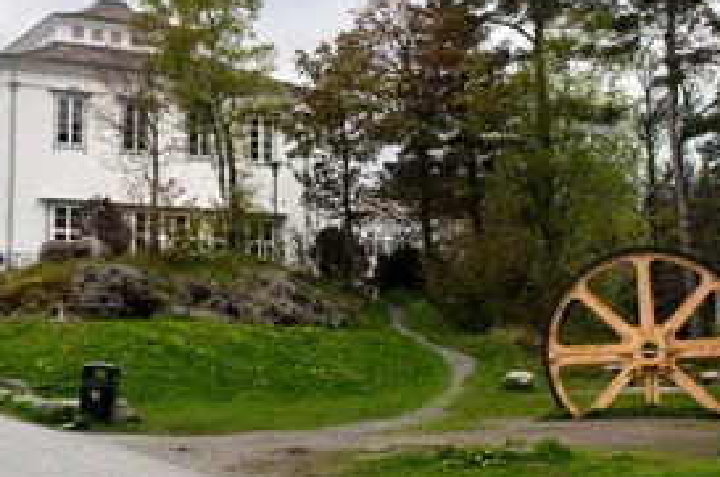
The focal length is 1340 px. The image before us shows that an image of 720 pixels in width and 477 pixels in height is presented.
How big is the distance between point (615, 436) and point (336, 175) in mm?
30842

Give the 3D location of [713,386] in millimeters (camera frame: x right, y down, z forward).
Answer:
(6863, 2881, 27123)

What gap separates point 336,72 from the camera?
4629 centimetres

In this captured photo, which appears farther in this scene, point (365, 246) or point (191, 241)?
point (365, 246)

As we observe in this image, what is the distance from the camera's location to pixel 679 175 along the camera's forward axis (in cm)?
3860

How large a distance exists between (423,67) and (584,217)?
33.5 feet

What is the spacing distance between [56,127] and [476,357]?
58.9 feet

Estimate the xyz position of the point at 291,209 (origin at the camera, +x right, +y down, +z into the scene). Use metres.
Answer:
(-2.59, -1.09, 50.40)

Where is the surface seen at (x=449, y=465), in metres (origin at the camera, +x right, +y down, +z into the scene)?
(0.99, 2.54, 15.24)

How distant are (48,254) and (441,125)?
620 inches

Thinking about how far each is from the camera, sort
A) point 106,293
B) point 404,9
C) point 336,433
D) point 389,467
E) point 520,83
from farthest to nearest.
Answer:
point 404,9 > point 520,83 > point 106,293 > point 336,433 > point 389,467

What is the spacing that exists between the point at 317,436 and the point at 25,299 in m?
16.9

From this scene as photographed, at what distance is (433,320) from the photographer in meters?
42.1

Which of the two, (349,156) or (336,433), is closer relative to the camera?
(336,433)

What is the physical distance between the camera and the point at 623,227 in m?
43.1

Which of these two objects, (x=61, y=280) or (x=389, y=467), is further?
(x=61, y=280)

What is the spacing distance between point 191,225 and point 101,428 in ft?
63.3

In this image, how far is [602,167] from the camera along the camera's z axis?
40.6m

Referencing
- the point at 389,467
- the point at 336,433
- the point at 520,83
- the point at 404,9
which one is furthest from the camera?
the point at 404,9

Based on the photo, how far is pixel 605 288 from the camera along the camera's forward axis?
121 feet

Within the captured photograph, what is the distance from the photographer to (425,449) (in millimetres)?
16670

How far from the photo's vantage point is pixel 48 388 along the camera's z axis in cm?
2515

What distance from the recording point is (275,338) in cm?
3310
